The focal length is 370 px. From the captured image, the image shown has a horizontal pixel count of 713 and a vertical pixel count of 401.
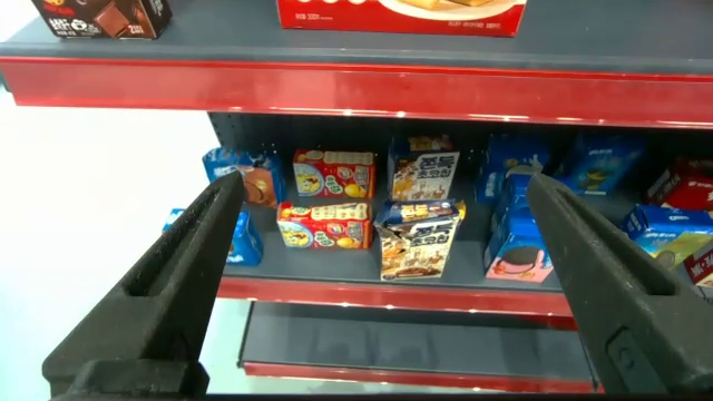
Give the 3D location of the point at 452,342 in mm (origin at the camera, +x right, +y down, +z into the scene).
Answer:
(235, 332, 866)

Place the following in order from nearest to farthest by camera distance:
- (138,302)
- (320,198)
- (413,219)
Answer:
(138,302), (413,219), (320,198)

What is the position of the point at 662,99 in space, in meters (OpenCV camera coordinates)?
(0.229, -0.078, 0.265)

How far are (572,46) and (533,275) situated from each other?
38.2 centimetres

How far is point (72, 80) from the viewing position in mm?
247

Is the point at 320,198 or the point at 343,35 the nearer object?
the point at 343,35

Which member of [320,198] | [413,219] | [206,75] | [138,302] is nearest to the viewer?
[138,302]

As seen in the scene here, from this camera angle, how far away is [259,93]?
25.4 cm

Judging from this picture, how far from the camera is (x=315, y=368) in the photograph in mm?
829

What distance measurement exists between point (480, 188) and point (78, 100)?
1.950ft

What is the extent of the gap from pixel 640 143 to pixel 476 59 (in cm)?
50.1

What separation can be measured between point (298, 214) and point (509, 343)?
64.1 centimetres

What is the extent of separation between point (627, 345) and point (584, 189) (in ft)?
2.216

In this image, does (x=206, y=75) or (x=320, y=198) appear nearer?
(x=206, y=75)

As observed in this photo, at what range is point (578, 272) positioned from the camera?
9.6 cm

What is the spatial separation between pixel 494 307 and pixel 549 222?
1.714 ft

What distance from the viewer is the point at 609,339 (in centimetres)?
8.3

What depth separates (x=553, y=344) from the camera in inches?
34.20

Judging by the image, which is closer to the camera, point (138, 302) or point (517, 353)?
point (138, 302)

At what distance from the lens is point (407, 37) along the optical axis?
0.279 m

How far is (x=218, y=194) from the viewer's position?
11.0 centimetres

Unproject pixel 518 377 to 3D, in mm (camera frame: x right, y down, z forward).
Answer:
(377, 399, 826)

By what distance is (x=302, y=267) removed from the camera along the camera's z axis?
1.903 ft
